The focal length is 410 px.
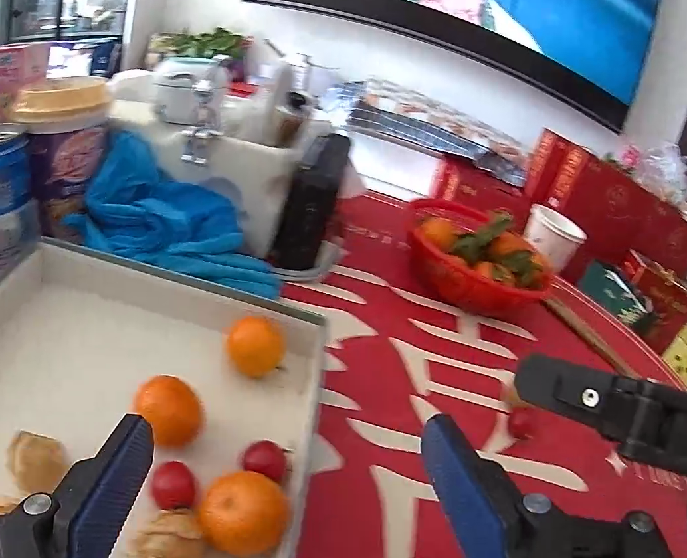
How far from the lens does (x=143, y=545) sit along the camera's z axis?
4.61 inches

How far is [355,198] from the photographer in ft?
1.684

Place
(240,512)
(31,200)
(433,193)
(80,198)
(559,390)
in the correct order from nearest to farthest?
(559,390)
(240,512)
(31,200)
(80,198)
(433,193)

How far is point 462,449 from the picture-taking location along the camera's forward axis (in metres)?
0.093

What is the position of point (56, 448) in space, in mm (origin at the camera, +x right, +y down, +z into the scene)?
(-123, 72, 133)

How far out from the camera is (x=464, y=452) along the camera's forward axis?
91 mm

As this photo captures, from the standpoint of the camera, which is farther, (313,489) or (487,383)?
(487,383)

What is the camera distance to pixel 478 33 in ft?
4.911

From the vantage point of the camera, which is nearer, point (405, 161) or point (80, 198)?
point (80, 198)

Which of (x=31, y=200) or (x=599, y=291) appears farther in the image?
(x=599, y=291)

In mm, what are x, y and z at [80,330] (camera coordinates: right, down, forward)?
(-162, 30, 214)

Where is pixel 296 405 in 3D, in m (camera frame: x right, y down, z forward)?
(-0.026, 0.073, 0.226)

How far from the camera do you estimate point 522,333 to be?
1.212ft

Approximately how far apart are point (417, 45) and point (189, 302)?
181.2cm

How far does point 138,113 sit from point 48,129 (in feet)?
0.289

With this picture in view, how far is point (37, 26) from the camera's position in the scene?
4.738 feet

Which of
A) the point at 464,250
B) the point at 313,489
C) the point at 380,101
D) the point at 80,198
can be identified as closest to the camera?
the point at 313,489

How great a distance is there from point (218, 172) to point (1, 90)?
8.29 inches

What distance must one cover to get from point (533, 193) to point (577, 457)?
1432 millimetres

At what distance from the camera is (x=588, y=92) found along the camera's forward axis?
4.982ft

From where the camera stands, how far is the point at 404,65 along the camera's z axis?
1682 mm

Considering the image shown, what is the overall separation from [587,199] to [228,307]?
1.463m

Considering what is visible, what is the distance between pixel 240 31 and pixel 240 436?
6.511 feet
